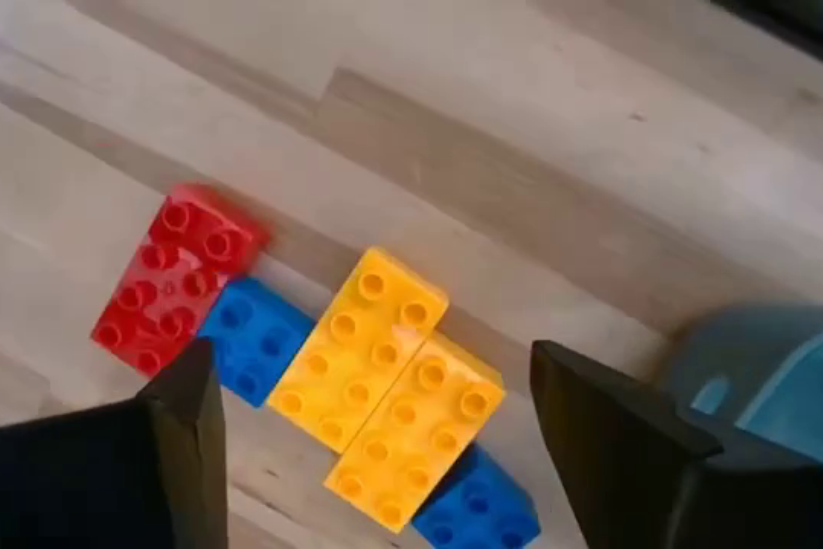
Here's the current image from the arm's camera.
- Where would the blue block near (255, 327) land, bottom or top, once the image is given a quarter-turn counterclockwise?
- bottom
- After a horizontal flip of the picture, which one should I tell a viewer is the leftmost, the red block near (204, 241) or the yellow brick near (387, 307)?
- the yellow brick
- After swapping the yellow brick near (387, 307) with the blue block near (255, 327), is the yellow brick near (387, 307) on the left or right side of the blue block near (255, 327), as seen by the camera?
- left
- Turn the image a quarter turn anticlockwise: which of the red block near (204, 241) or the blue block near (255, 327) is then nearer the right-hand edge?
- the blue block
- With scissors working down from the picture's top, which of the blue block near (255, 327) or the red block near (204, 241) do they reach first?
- the red block
